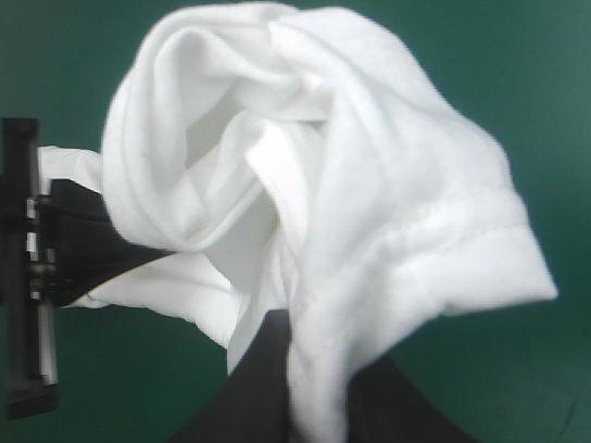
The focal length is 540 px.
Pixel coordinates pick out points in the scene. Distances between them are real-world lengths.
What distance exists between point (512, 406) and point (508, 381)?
0.43 inches

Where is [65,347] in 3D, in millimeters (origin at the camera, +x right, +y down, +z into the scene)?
(-176, 97, 421)

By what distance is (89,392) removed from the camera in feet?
1.32

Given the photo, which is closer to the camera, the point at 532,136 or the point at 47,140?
the point at 532,136

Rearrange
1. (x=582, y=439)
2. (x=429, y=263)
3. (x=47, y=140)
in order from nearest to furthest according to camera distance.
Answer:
(x=429, y=263)
(x=582, y=439)
(x=47, y=140)

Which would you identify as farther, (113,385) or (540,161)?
(113,385)

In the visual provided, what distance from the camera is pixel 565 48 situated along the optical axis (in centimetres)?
23.9

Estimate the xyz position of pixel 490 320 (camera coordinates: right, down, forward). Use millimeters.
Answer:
(91, 46, 252)

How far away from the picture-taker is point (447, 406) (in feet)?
0.86

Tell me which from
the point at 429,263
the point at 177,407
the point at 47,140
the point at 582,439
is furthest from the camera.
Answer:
the point at 47,140

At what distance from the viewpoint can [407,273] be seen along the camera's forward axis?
99 mm

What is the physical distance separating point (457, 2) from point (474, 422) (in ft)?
0.67

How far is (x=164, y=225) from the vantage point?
150 mm

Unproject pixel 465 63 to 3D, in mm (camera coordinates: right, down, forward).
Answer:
(85, -79, 265)

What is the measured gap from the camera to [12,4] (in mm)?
545

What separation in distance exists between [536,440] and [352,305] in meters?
0.19

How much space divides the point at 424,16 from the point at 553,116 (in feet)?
0.28

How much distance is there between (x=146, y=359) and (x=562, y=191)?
0.902 ft

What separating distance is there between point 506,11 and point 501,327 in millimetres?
150

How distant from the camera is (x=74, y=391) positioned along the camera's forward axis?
1.363 feet

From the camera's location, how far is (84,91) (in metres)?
0.46

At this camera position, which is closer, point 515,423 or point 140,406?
point 515,423

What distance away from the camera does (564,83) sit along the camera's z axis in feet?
0.78
